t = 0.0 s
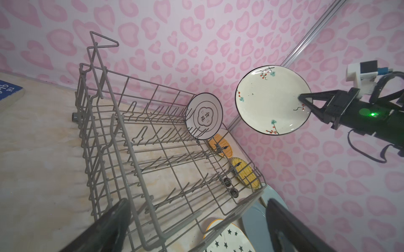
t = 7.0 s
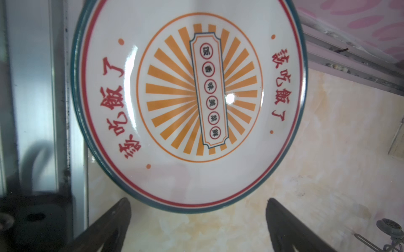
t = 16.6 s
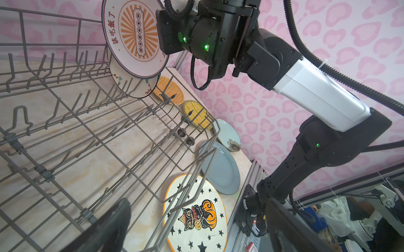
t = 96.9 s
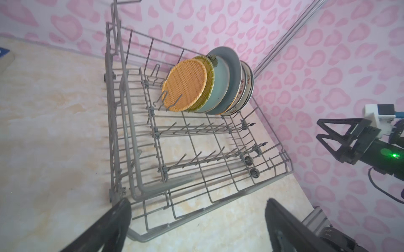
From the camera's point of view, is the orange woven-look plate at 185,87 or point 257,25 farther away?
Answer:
Point 257,25 lies farther out.
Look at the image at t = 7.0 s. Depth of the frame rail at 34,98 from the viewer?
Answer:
Roughly 96 mm from the viewpoint.
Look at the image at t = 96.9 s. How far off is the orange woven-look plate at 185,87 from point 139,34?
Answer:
Straight line: 286 mm.
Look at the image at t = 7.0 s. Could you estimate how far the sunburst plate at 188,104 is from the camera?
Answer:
The camera is 128 mm from the sunburst plate at 188,104.
